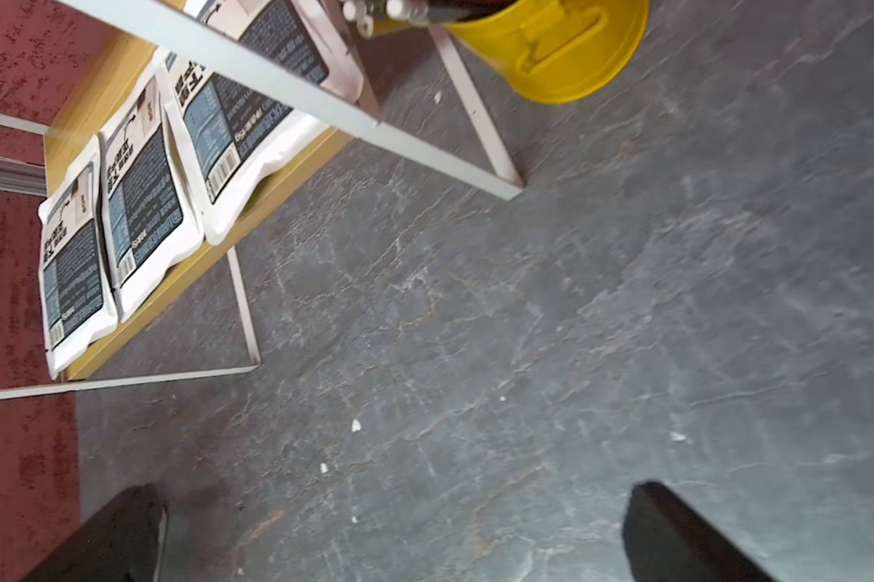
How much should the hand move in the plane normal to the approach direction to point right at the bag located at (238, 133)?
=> To center the bag located at (238, 133) on the tool axis, the gripper moves 6.6 centimeters left and 2.7 centimeters up.
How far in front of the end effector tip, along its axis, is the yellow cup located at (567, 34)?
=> The yellow cup located at (567, 34) is 18.7 centimeters ahead.
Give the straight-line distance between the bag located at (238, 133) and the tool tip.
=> The bag located at (238, 133) is 16.5 centimeters away.
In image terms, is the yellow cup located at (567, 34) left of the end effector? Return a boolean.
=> False
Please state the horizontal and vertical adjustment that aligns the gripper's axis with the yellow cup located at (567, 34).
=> To center the yellow cup located at (567, 34) on the tool axis, the gripper moves 8.4 centimeters right and 6.1 centimeters up.
